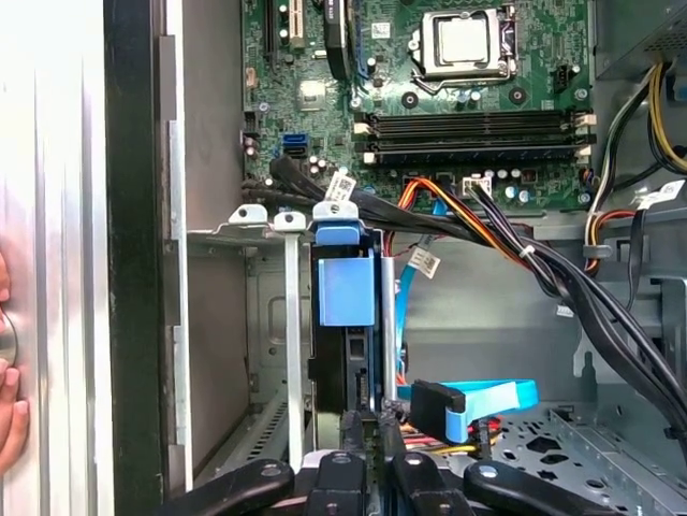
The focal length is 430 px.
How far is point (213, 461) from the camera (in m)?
0.216
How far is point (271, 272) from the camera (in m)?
0.320
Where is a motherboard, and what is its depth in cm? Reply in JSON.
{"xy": [458, 91], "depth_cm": 29.7}
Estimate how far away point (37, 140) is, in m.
0.339
